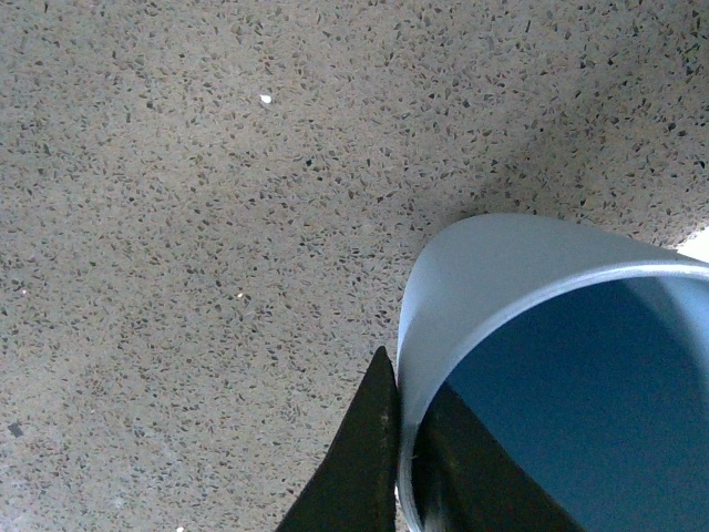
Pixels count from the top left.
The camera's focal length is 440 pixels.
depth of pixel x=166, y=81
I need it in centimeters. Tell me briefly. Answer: The estimated depth of pixel x=166, y=81 from the camera is 17.6 cm.
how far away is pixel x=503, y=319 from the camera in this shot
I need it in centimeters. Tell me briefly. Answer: From the viewpoint of this photo, pixel x=503, y=319 is 6.9 cm away.
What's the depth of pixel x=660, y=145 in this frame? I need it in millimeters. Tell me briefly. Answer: Pixel x=660, y=145 lies at roughly 164 mm from the camera.
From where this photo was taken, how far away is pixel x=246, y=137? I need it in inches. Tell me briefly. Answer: Along the camera's viewing axis, pixel x=246, y=137 is 7.0 in out.
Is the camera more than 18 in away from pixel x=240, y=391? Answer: nope
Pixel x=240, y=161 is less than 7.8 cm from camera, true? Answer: nope
